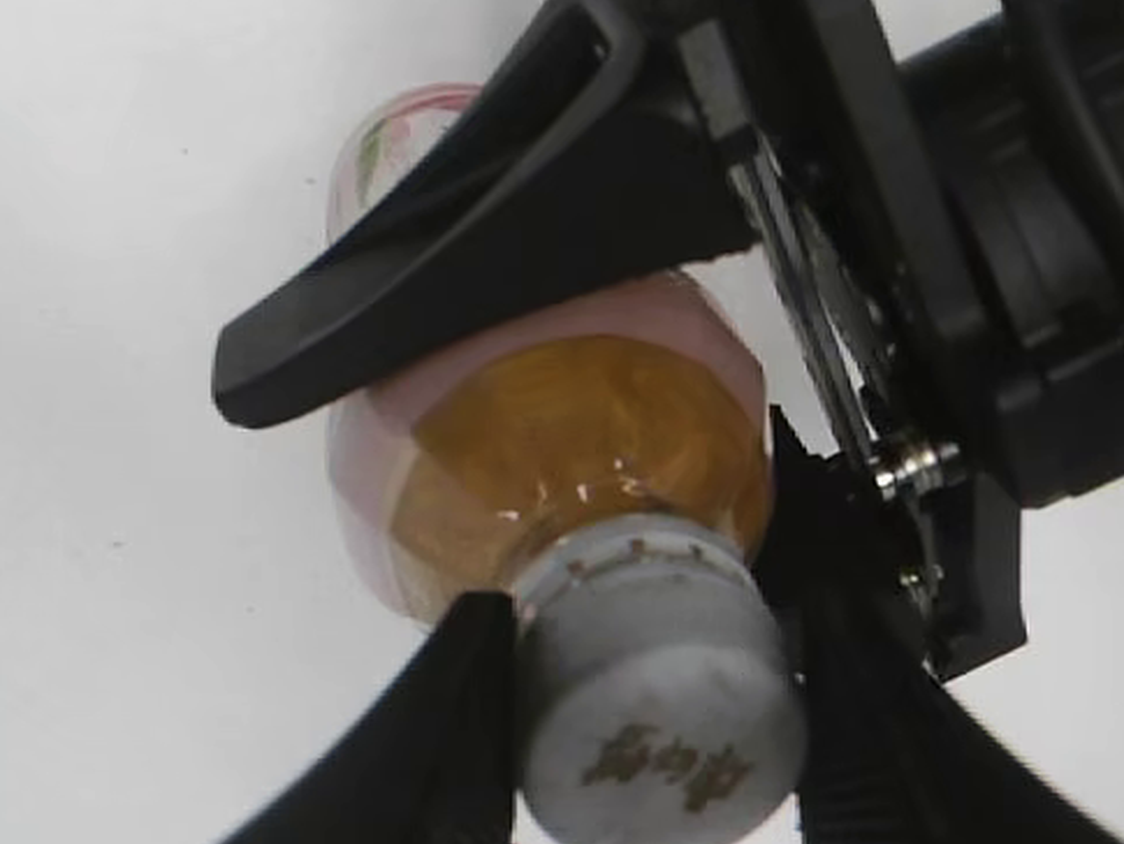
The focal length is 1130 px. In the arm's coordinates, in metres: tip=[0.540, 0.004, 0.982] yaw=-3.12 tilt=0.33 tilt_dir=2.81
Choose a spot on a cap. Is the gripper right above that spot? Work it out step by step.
Cap: pixel (650, 733)
Where the gripper would land: (664, 685)
Error right in the image ≈ -0.009 m
Error up in the image ≈ 0.014 m (as if seen from straight overhead; perspective puts the point's pixel below the landing spot)
Image right, in the arm's axes = (cos(yaw), sin(yaw)) = (cos(-3.12), sin(-3.12)) = (-1.000, -0.022)
Image up, in the arm's axes = (-sin(yaw), cos(yaw)) = (0.022, -1.000)
Move = error right * image right + error up * image up = -0.009 * (-1.000, -0.022) + 0.014 * (0.022, -1.000) = (0.009, -0.014) m
Goal = tip + move = (0.540, 0.004) + (0.009, -0.014) = (0.549, -0.010) m
Distance to move = sqrt(0.009^2 + (-0.014)^2) = 0.017 m
Lined up (within 0.02 m)? 0.017 < 0.02, so yes
